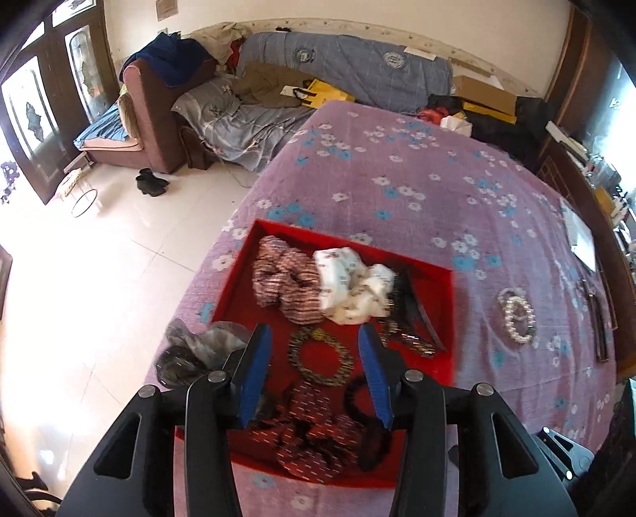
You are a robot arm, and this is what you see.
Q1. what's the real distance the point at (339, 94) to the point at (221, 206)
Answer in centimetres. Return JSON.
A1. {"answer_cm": 94.5}

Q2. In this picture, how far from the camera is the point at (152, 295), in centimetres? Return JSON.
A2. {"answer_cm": 104.8}

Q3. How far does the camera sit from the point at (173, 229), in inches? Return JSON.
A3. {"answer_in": 49.7}

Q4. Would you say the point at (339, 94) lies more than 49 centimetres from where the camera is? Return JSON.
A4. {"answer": true}

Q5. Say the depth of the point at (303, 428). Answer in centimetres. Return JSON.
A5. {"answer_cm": 17.2}

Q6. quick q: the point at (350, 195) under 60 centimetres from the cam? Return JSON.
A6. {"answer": true}

